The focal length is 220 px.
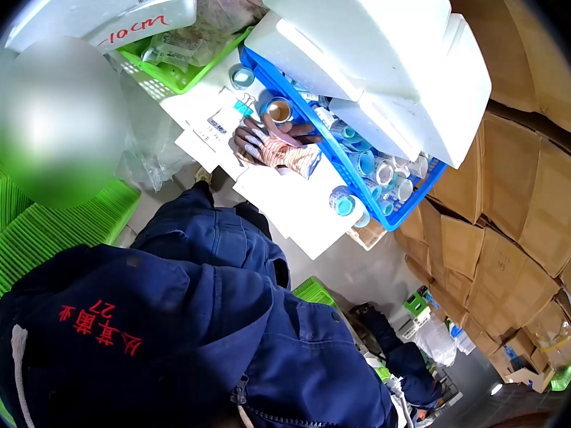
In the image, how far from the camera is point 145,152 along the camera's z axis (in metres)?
0.712

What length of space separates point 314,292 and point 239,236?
138.0 centimetres

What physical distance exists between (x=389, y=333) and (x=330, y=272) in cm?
94.5

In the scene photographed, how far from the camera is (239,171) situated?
0.478 meters

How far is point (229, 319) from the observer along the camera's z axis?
0.160m

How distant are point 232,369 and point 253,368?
0.068 ft

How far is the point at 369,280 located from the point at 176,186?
6.008 ft

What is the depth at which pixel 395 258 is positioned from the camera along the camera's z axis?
191.8 cm

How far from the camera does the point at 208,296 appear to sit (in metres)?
0.172

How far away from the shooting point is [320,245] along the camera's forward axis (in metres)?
0.631

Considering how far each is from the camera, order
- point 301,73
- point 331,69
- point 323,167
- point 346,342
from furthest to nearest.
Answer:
point 323,167 > point 301,73 > point 331,69 > point 346,342

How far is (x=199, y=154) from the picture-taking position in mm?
437

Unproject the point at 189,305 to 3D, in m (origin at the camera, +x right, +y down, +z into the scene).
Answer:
(-0.079, 0.075, 0.157)

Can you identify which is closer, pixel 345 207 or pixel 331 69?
pixel 331 69

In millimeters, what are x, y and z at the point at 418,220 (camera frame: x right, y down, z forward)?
(824, 30, 1175)

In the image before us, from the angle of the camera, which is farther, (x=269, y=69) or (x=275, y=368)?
(x=269, y=69)

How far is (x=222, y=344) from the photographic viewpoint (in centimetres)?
13.0

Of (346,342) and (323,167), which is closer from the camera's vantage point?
(346,342)

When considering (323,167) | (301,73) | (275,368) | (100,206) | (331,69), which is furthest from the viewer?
(100,206)

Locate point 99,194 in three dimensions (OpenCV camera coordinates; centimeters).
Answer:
(-82.0, -10.3, 71.0)

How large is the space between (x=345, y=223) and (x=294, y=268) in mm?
1085

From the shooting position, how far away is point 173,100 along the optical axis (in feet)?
1.231

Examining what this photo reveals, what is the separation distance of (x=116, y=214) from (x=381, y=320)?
2.368m
